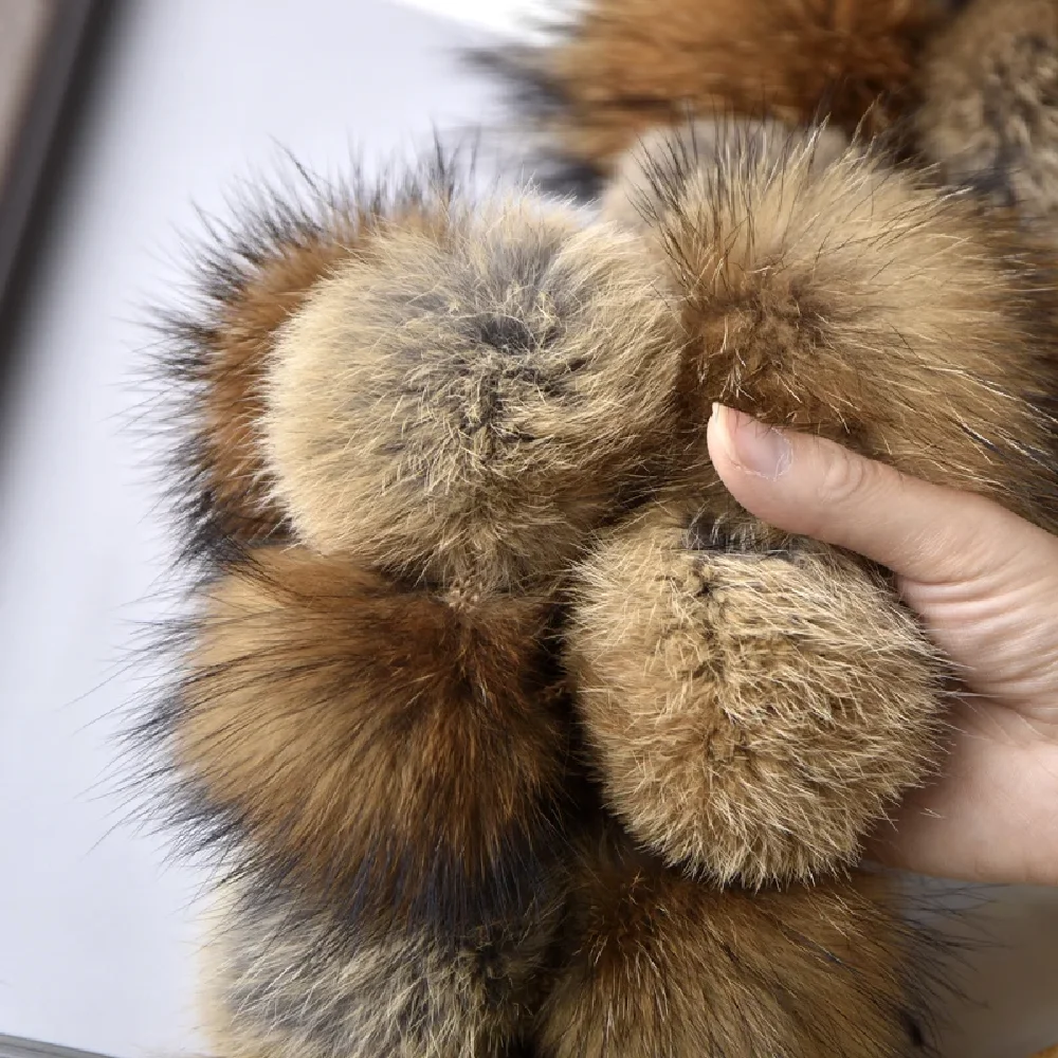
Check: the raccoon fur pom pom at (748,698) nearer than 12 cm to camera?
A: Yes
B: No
B
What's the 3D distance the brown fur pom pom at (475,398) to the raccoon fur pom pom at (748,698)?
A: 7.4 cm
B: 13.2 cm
A
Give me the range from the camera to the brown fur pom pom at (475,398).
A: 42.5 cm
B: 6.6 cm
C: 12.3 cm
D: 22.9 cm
D
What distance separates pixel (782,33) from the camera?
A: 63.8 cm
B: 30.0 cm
B
